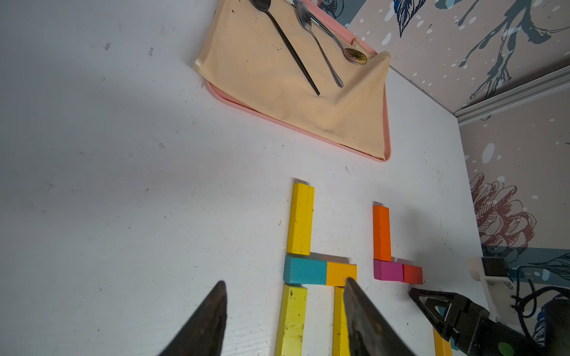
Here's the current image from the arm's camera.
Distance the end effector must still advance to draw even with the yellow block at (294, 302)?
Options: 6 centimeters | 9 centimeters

9 centimeters

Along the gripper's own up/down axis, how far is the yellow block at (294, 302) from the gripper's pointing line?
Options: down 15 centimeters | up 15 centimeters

down 15 centimeters

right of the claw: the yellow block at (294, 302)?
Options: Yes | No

Yes

